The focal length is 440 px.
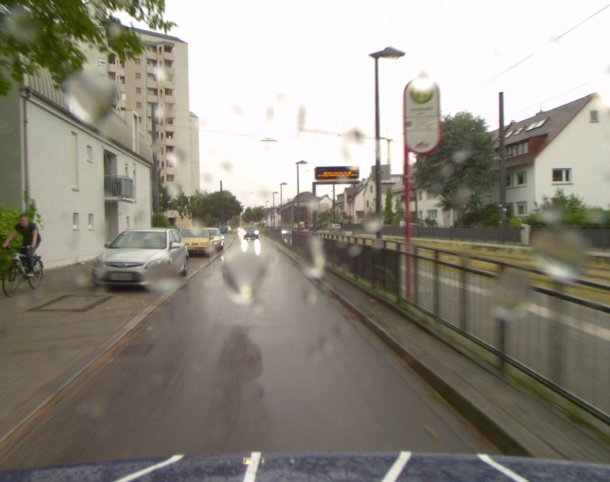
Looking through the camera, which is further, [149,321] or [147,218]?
[147,218]

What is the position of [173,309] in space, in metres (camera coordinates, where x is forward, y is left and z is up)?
(8.82, 2.74, -1.39)

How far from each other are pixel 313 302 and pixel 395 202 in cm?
6926

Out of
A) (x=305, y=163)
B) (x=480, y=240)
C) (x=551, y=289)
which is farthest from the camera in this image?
(x=480, y=240)

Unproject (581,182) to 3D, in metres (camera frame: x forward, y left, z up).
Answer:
(41.22, -23.44, 5.07)

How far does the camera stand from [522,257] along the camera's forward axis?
18.7m

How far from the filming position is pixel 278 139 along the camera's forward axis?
1346 inches

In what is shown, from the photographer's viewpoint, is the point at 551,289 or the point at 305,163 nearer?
the point at 551,289

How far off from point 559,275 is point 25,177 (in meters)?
16.2

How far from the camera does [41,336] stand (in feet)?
20.6

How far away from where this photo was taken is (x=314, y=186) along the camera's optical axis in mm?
16571

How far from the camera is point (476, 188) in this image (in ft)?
140

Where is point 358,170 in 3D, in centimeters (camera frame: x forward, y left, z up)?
(1662, -183, 260)

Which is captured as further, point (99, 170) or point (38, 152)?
point (99, 170)

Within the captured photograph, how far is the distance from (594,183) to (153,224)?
37.3 m

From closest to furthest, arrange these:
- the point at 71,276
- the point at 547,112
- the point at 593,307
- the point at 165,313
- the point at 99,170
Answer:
1. the point at 165,313
2. the point at 593,307
3. the point at 71,276
4. the point at 99,170
5. the point at 547,112

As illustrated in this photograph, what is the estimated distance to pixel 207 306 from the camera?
9023 mm

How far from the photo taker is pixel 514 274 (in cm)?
1390

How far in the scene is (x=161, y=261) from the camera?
10123 mm

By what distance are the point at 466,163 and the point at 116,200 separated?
107ft

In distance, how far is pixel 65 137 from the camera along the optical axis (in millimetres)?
15563

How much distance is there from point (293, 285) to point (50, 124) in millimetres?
10363

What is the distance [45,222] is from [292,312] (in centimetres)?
1031
